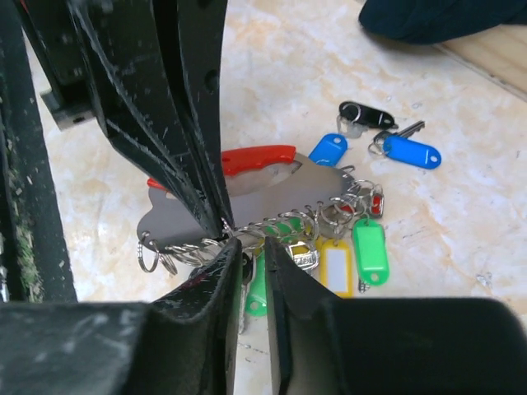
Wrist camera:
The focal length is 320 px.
A scan reads the image's pixels row by row starting from the top. Which does it reach first, the blue tag @ (x=332, y=147) or the green tag @ (x=368, y=234)?
The blue tag
If a level laser beam moves upward across the image from its bottom, which of the green tag @ (x=368, y=234) or the blue tag @ (x=332, y=147) does it cross first?
The green tag
